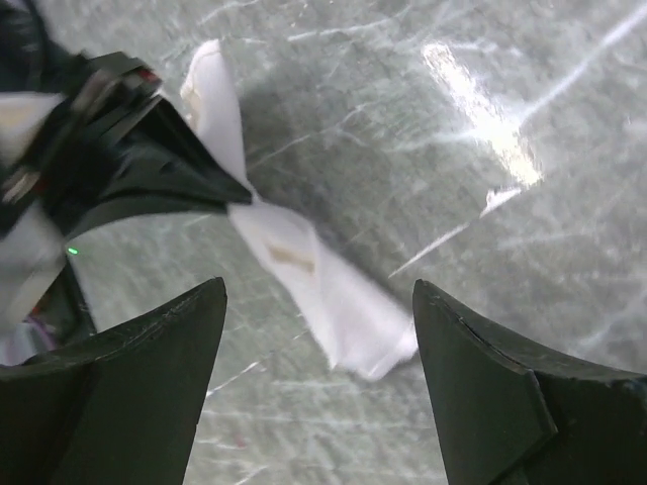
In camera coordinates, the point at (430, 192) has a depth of twenty-six centimetres.
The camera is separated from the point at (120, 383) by eight centimetres.
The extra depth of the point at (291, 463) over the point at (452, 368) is twenty-two centimetres.
